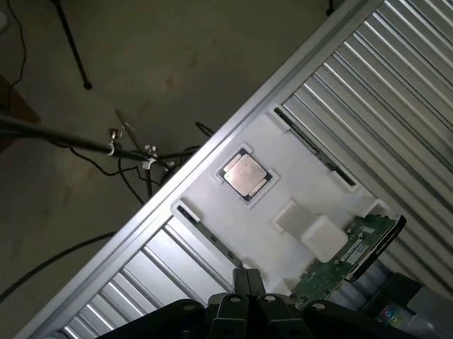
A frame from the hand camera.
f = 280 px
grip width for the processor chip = 0.05 metres
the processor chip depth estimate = 0.34 metres
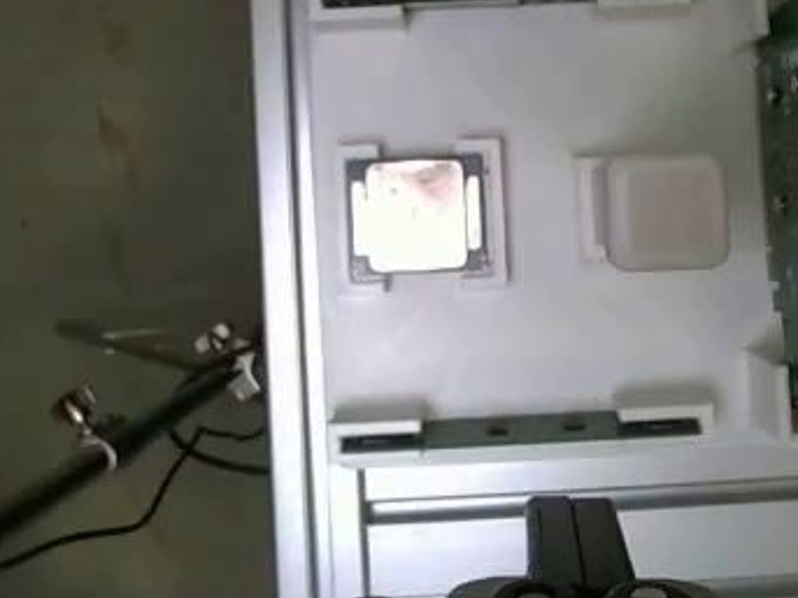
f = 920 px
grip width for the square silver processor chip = 0.05 metres
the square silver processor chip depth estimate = 0.35 metres
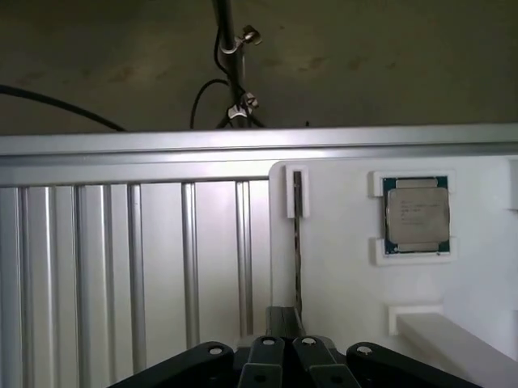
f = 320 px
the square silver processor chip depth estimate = 0.21 metres
